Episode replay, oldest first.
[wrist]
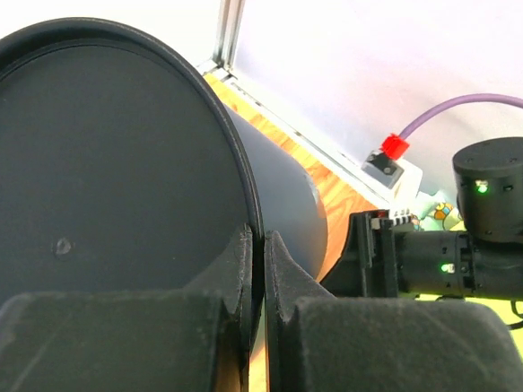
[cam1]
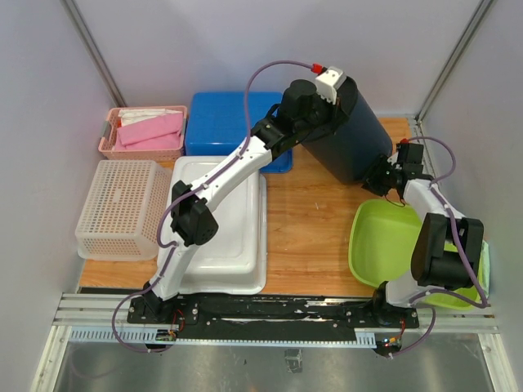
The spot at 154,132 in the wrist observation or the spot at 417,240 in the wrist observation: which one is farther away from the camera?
spot at 417,240 in the wrist observation
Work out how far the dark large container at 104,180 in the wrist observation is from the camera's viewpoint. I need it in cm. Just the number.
16.5
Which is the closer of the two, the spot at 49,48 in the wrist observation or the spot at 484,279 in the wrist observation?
spot at 49,48 in the wrist observation
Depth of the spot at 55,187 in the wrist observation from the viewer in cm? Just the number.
17.3
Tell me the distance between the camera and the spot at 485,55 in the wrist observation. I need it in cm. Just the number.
42.0
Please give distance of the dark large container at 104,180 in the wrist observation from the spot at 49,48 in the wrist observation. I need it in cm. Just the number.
6.8
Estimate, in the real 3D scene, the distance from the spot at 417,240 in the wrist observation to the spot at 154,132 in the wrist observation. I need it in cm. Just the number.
23.8
